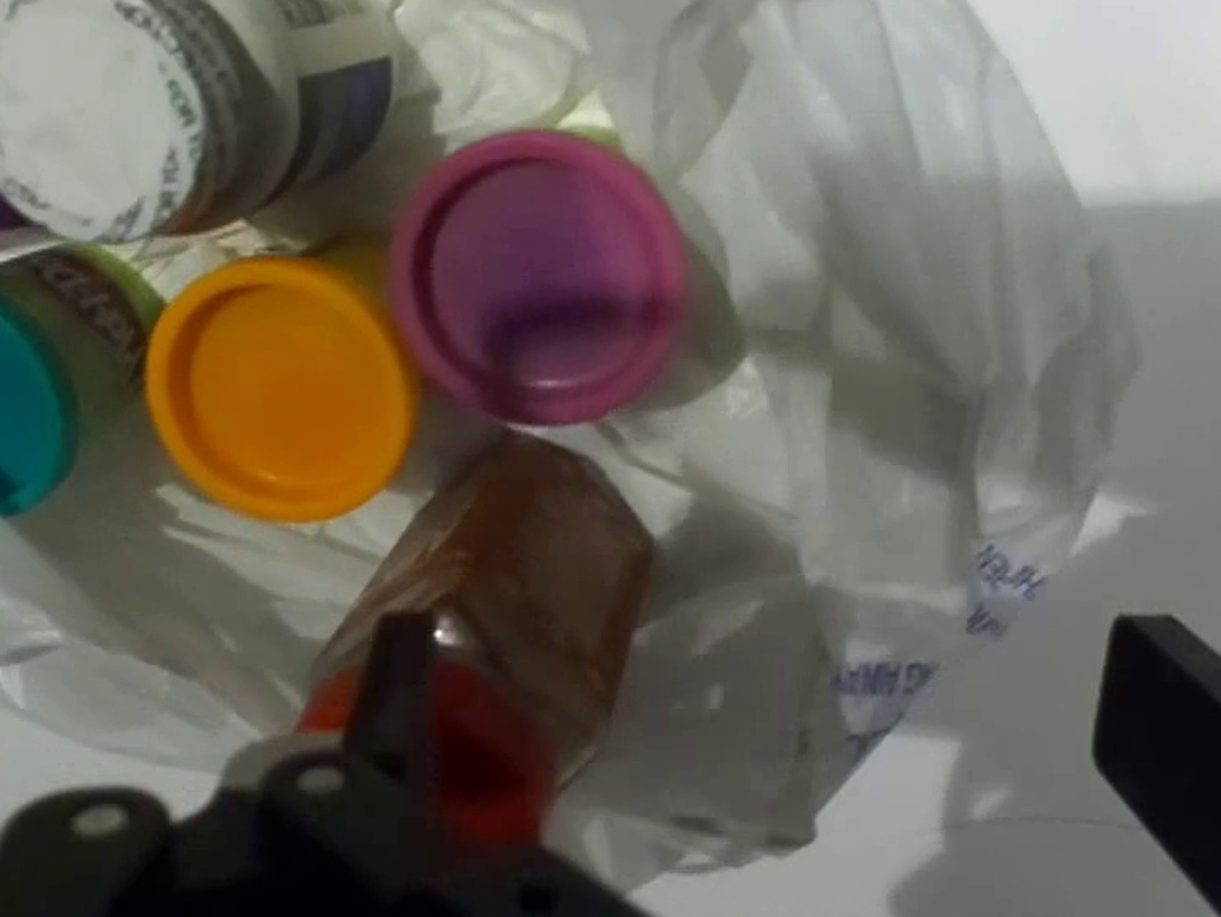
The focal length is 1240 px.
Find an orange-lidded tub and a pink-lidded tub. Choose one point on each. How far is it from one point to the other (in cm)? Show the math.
Orange-lidded tub: at (283, 389), depth ≈ 23.3 cm
Pink-lidded tub: at (542, 276), depth ≈ 21.2 cm
Difference across the image ≈ 5.2 cm
Depth difference = 23.3 - 21.2 = 2.1 cm
Straight-line distance = sqrt(difference across the image^2 + depth difference^2) = sqrt(5.2^2 + 2.1^2) = 5.6 cm
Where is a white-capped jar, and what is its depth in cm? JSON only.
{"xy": [87, 100], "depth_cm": 18.1}
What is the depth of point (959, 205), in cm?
20.6
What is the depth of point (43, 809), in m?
0.108
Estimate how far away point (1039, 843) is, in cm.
30.0
